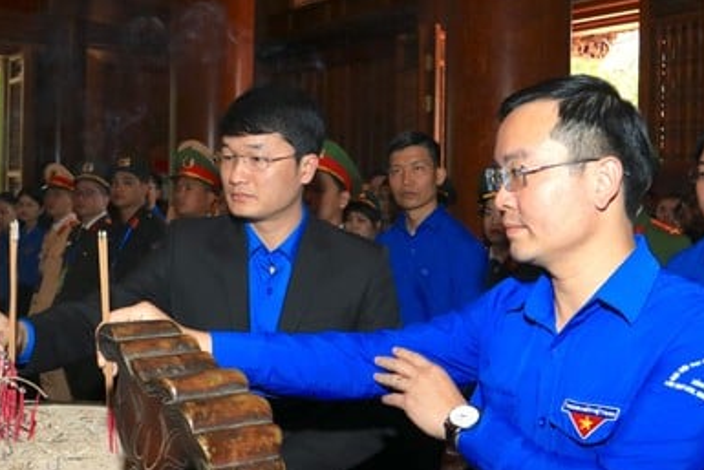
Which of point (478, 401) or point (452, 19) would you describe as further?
point (452, 19)

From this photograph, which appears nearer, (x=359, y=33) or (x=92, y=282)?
(x=92, y=282)

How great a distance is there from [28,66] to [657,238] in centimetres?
720

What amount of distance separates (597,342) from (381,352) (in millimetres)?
431

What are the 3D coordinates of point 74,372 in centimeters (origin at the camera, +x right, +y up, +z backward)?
(-112, -55, -386)

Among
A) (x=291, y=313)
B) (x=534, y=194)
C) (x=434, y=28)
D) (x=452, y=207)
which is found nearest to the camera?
(x=534, y=194)

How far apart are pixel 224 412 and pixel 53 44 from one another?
29.1ft

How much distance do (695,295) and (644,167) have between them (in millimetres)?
191

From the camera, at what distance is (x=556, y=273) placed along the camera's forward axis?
1.36 meters

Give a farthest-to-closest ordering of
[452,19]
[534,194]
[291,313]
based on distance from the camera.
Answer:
[452,19]
[291,313]
[534,194]

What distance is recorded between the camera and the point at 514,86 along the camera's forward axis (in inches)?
112

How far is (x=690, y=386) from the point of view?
45.9 inches

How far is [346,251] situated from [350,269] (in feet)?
0.15

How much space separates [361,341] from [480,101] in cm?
145

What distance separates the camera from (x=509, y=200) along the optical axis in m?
1.33

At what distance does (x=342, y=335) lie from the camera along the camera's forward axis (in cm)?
164

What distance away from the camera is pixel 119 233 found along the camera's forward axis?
14.8 ft

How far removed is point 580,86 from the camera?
1317 mm

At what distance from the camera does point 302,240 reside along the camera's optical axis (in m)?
2.00

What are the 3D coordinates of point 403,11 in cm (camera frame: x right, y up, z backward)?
(47, 205, -878)

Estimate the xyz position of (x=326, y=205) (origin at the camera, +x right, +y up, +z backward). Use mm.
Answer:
(-99, 113, -3703)

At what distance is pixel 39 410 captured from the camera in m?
2.07

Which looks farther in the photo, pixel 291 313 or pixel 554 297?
pixel 291 313
